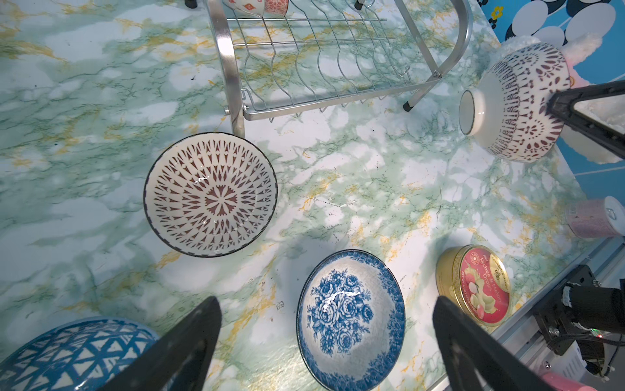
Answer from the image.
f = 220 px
Query: What's the left-right separation from the fingertips to the brown starburst bowl located at (211, 185)?
Result: 127 mm to the left, roughly.
Query: left or right of the jaws: the blue rose bowl located at (350, 323)
Result: Right, no doubt.
Query: In the robot's wrist image, does the tool tip move up or down to aim at the blue rose bowl located at (350, 323)?
Result: Move the hand down.
Query: How much does the wrist need to advance for the fingertips to be even with the brown starburst bowl located at (211, 185)?
Result: About 161 mm.
Query: Tell me how far into the scene the blue rose bowl located at (350, 323) sits, measured from the camera.
Result: Its depth is about 260 mm.
